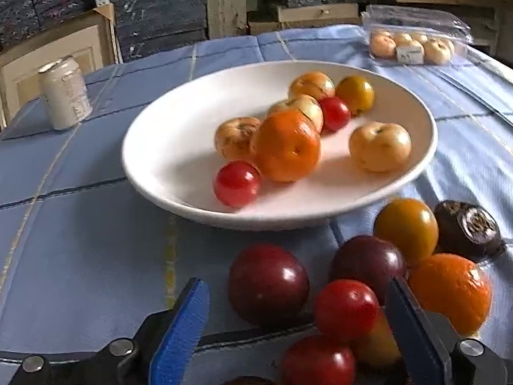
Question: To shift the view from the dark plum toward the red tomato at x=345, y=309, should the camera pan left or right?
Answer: right

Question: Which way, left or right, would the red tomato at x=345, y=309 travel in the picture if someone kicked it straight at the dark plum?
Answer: left

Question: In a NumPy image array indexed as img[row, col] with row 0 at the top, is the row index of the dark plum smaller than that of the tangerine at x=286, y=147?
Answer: no

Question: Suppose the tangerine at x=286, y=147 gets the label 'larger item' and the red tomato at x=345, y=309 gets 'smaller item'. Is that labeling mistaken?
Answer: no

